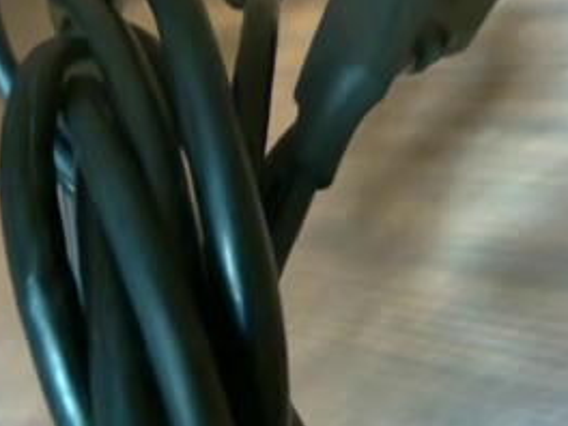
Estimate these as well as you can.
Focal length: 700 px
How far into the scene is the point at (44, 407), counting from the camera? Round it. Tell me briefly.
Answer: Somewhere near 30 centimetres.
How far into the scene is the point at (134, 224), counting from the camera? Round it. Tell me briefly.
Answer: Somewhere near 7 centimetres.
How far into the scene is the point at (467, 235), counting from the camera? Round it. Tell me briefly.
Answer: Somewhere near 20 centimetres.
